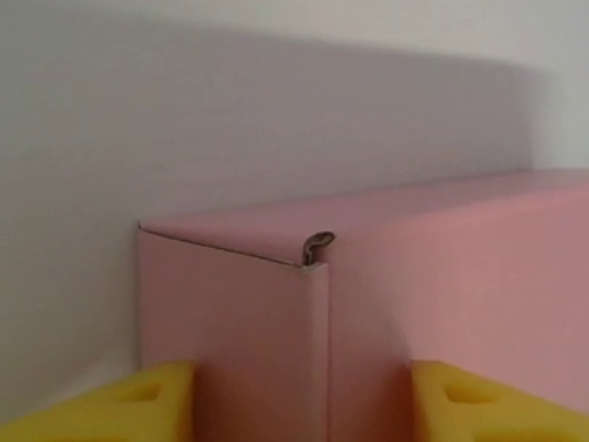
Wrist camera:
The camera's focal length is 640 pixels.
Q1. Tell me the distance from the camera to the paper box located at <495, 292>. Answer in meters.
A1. It's roughly 0.108 meters from the lens.

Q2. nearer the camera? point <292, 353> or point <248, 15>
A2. The closer one is point <292, 353>.

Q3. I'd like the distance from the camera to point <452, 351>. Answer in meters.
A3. Roughly 0.099 meters.

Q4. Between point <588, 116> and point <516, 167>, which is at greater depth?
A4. Point <588, 116> is further.

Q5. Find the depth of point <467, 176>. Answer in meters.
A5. Somewhere near 0.172 meters.

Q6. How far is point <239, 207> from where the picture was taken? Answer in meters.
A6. 0.117 meters.

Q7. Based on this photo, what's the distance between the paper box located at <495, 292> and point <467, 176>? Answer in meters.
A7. Estimated: 0.069 meters.

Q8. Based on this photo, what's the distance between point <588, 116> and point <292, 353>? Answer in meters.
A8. About 0.200 meters.

